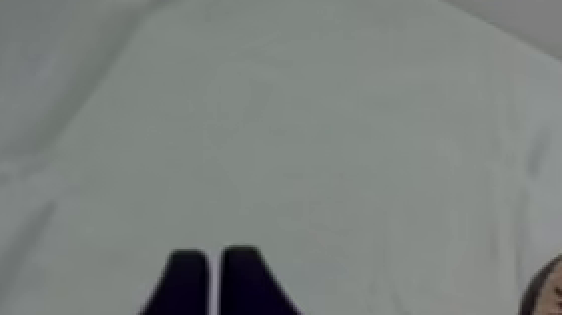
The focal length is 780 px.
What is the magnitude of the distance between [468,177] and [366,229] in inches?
4.07

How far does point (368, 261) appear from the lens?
40.5 centimetres

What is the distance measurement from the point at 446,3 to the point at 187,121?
0.315 meters

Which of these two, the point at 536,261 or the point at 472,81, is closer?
the point at 536,261

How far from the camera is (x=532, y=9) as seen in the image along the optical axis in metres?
0.649

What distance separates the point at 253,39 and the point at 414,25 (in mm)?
158

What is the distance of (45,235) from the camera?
34.4 cm

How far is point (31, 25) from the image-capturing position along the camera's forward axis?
17.63 inches

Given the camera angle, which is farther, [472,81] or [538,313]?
[472,81]

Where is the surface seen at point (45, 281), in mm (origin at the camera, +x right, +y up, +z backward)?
(-102, -56, -326)

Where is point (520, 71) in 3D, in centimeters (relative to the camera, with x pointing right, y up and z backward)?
(19.9, 6.8, -62.0)

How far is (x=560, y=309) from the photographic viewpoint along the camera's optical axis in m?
0.414

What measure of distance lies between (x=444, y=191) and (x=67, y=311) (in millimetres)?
247

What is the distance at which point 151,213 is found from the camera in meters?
0.377

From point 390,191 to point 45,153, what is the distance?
0.197 meters

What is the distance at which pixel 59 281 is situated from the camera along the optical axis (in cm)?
32.9

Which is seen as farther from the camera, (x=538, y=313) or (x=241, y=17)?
(x=241, y=17)

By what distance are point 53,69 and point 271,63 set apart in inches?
5.69

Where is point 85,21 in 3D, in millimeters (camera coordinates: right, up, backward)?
(-121, 84, -467)

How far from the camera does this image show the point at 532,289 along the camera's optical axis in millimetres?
431

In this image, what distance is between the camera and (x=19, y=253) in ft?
1.088
